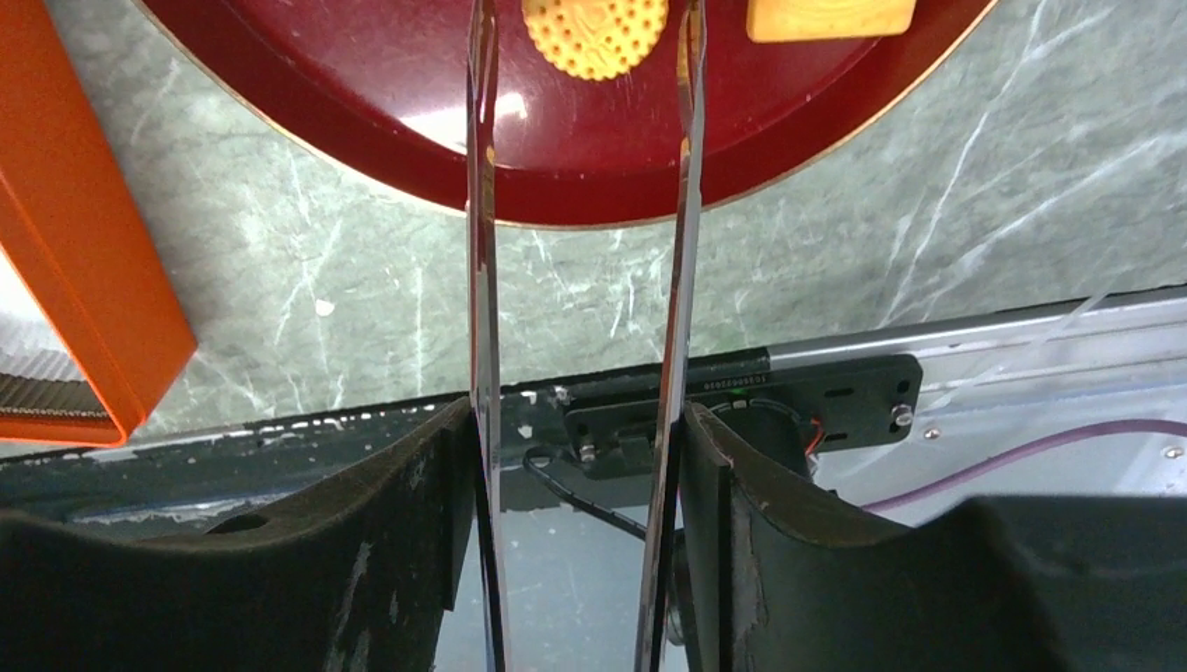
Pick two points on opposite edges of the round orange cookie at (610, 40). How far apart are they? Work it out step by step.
Physical span ≈ 4.3 cm
Edge pixels: (532, 40), (658, 40)
Span in the image = 658 - 532 = 126 px
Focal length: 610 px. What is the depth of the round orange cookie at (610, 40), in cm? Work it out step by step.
Distance from the camera = focal length * physical span / span in the image = 610 * 4.3 / 126 = 20.8 cm
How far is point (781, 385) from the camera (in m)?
0.334
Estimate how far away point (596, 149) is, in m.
0.247
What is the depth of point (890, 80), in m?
0.213
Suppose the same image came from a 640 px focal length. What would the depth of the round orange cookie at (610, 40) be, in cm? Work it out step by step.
Distance from the camera = focal length * physical span / span in the image = 640 * 4.3 / 126 = 21.8 cm
